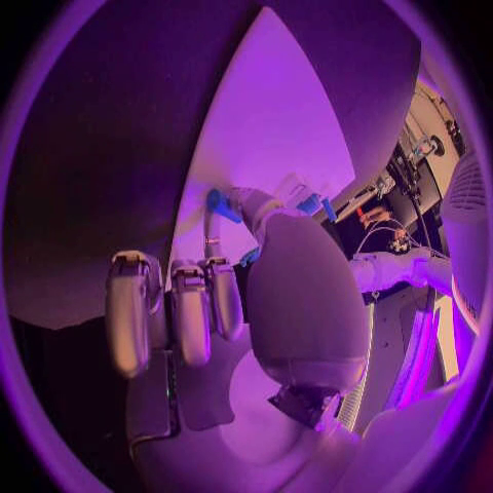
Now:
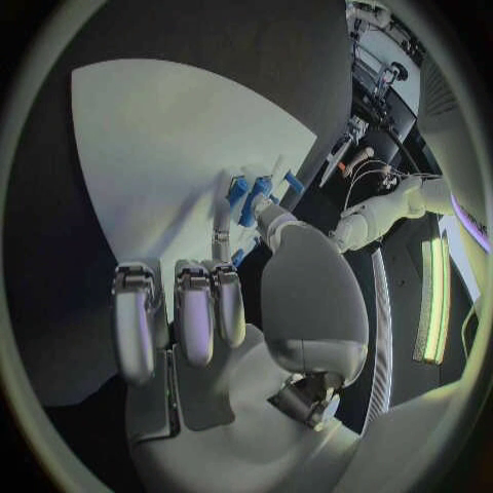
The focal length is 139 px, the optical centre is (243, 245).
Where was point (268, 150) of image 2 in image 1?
[324, 173]
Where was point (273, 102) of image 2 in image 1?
[344, 139]
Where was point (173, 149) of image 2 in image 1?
[280, 133]
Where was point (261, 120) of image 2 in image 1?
[332, 148]
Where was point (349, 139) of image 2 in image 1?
[374, 190]
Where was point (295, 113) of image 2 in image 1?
[351, 153]
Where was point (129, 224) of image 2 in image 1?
[215, 172]
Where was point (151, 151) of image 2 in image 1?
[268, 123]
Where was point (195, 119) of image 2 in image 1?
[303, 122]
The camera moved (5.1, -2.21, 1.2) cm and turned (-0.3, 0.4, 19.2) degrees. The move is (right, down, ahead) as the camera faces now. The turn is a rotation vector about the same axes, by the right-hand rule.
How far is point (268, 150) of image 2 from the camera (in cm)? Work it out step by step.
Same point in image 1: (324, 173)
Lens distortion: too large to triangulate
Depth ≈ 16.3 cm
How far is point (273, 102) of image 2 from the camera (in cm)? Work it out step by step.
Same point in image 1: (344, 139)
Lens distortion: too large to triangulate
Depth ≈ 11.2 cm
